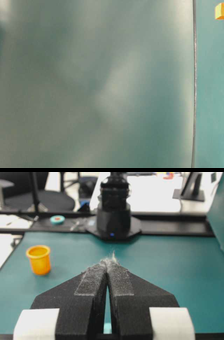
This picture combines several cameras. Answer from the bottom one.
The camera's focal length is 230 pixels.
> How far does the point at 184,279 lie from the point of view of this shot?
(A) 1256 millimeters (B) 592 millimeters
B
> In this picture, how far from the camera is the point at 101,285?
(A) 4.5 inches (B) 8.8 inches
A
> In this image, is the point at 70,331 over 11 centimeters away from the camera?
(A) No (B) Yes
A
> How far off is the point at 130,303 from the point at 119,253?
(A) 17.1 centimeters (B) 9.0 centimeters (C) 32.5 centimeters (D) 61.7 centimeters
D
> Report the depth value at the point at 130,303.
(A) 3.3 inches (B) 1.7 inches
A
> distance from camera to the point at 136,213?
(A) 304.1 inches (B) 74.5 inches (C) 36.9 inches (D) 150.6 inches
C
